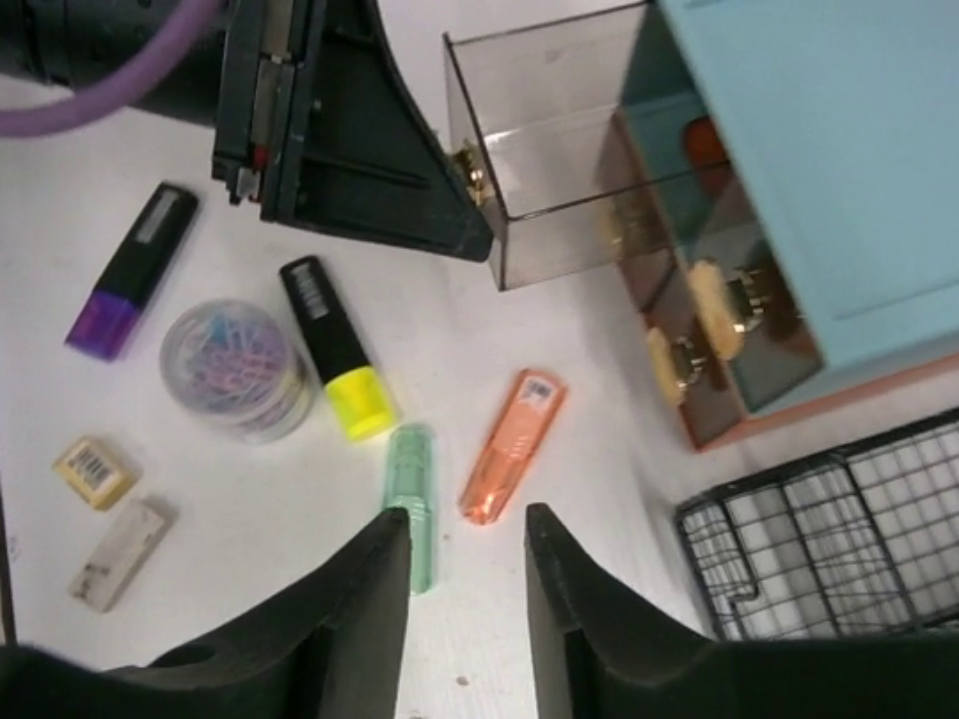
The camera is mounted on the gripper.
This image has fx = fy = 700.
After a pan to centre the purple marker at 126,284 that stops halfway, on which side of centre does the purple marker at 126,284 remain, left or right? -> left
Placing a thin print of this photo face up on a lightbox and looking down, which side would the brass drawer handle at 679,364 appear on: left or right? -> right
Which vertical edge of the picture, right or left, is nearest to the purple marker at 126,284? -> left
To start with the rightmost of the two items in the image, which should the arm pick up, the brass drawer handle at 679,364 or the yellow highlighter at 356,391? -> the brass drawer handle
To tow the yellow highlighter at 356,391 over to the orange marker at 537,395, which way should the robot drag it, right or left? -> right
